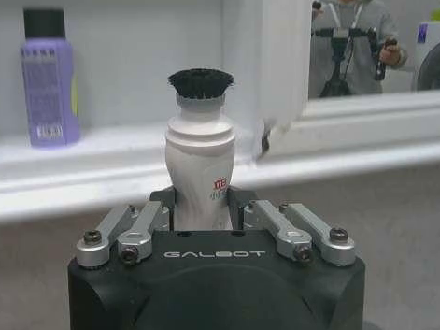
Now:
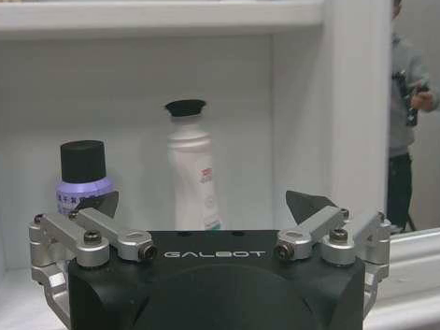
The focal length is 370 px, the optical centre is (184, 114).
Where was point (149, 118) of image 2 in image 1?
[110, 3]
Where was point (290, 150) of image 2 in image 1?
[234, 34]
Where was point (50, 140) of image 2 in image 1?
[17, 17]
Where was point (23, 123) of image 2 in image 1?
out of view
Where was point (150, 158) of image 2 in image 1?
[110, 41]
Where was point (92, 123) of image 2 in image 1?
[57, 4]
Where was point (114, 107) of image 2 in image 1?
out of view
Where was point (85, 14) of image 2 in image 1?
out of view
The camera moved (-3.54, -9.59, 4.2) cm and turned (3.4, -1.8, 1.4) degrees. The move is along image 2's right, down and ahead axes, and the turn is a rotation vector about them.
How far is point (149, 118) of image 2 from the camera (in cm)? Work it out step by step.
Match in image 1: (110, 3)
Lens distortion: small
With the camera's turn undone = (110, 3) rotated by (-3.4, 1.8, -1.4) degrees = (121, 29)
Parallax in y = 29 − 118 = -89 px
Pixels from centre = 29 − 114 = -85 px
Depth = (focal length × move down − pixels from centre × move ahead) ÷ parallax = (370 × (-9.59) − (-85) × 4.2) ÷ (-89) = (-3548.3 − (-357)) ÷ (-89) = -3191.3 ÷ (-89) = 35.9 cm
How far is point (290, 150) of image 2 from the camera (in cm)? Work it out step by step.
Match in image 1: (234, 34)
Lens distortion: small
With the camera's turn undone = (234, 34) rotated by (-3.4, 1.8, -1.4) degrees = (244, 55)
Parallax in y = 55 − 150 = -95 px
Pixels from centre = 55 − 114 = -59 px
Depth = (focal length × move down − pixels from centre × move ahead) ÷ parallax = (370 × (-9.59) − (-59) × 4.2) ÷ (-95) = (-3548.3 − (-247.8)) ÷ (-95) = -3300.5 ÷ (-95) = 34.7 cm
